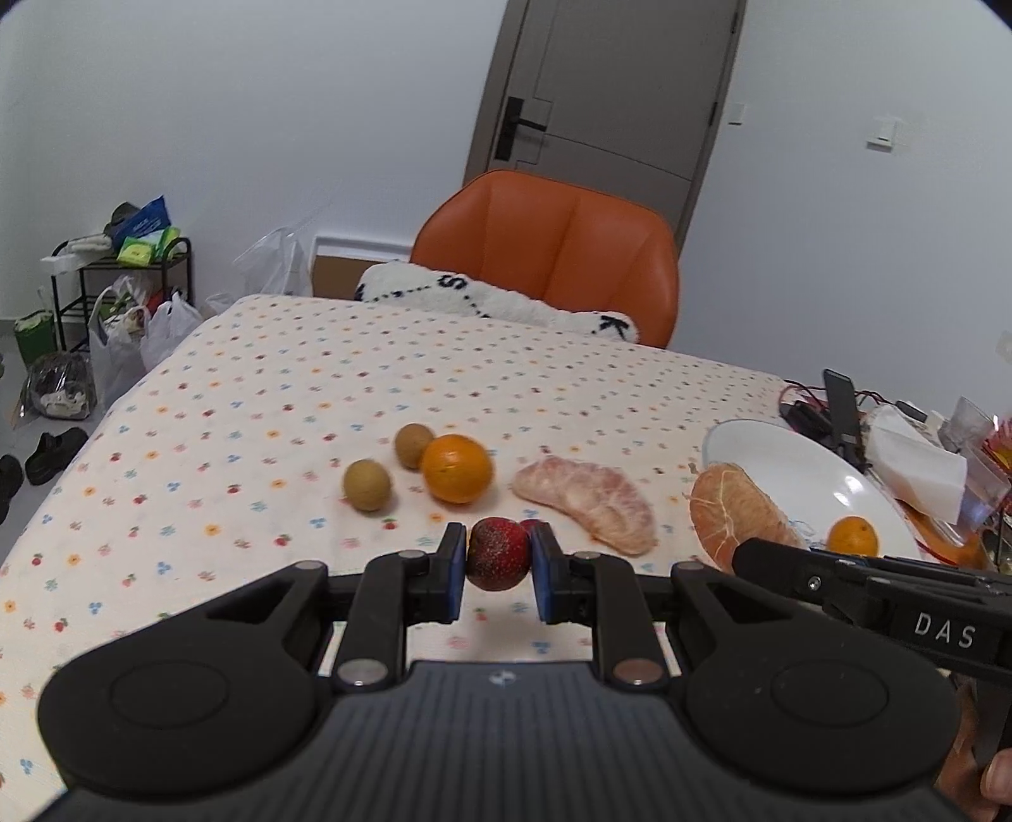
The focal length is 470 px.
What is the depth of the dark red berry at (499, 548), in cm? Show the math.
Actual size ≈ 2.4 cm
Edge pixels: (495, 591), (503, 518)
Apparent size = √((503 - 495)² + (591 - 518)²) = 73 px
Depth = focal length × actual size / apparent size = 470 × 2.4 / 73 = 15.5 cm
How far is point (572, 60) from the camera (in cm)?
126.8
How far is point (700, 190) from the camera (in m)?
1.575
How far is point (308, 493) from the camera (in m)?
0.238
